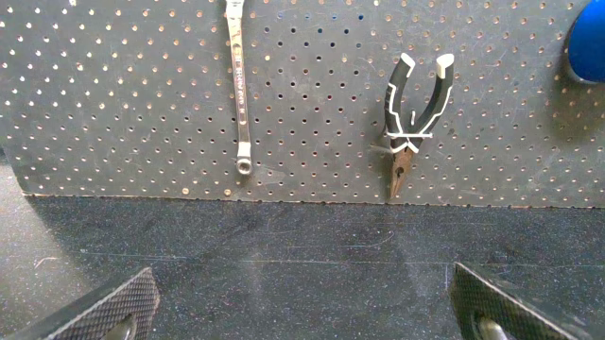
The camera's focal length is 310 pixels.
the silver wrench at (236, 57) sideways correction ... Left by 7 cm.
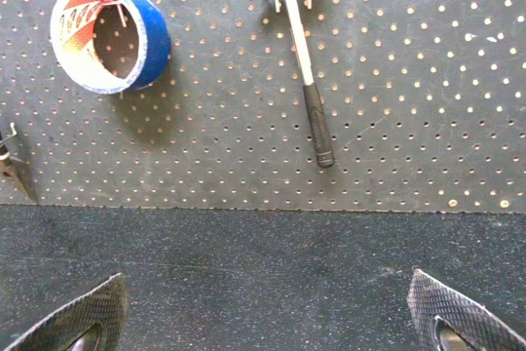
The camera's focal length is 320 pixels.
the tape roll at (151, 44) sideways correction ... Left by 11 cm.
